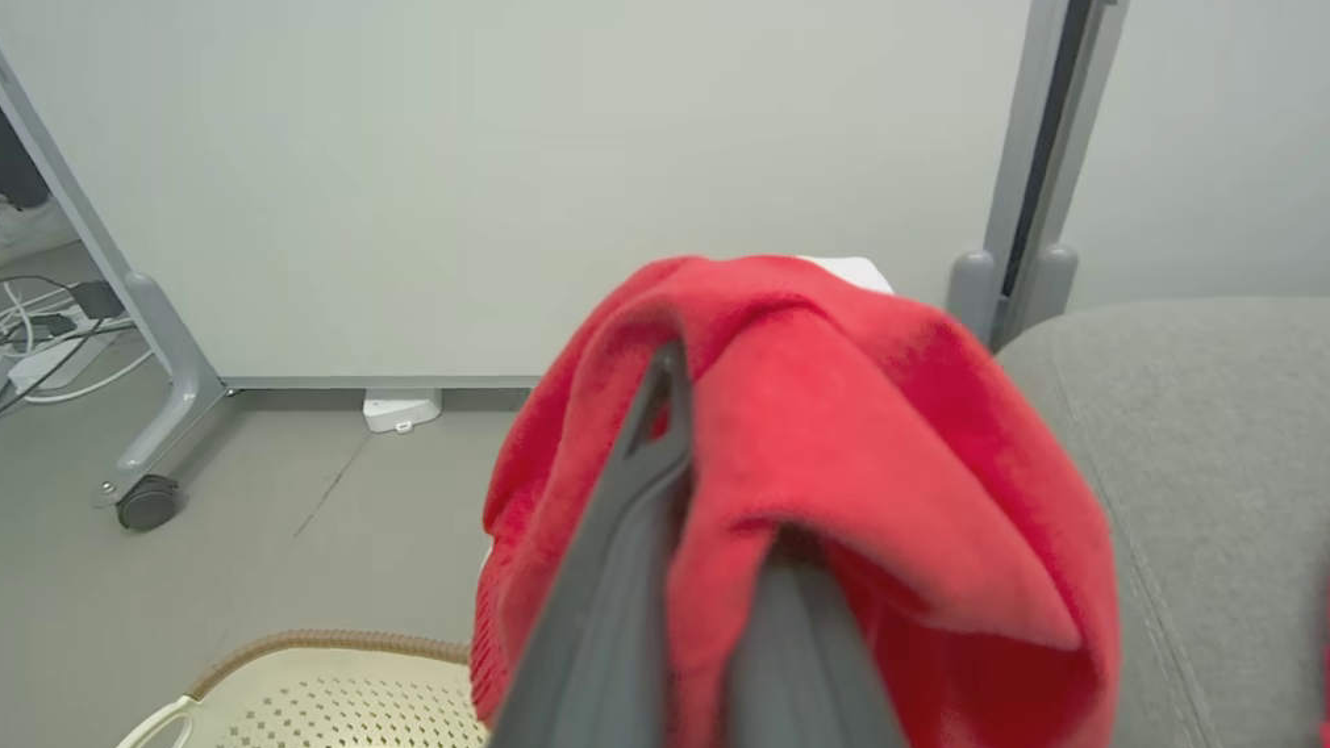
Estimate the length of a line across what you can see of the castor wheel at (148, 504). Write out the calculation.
Physical size ≈ 6.8 cm
Opposite edges: (126, 527), (172, 481)
Size in pixels = √((172 - 126)² + (527 - 481)²) = 65 px
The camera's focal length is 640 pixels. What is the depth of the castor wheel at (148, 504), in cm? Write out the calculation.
Depth = focal length · physical size / size in pixels = 640 · 6.8 / 65 = 67.0 cm
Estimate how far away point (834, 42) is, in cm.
53.2
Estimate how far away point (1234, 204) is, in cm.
58.9
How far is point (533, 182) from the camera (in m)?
0.627
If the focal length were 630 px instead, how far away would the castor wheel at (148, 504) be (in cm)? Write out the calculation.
Depth = focal length · physical size / size in pixels = 630 · 6.8 / 65 = 65.9 cm
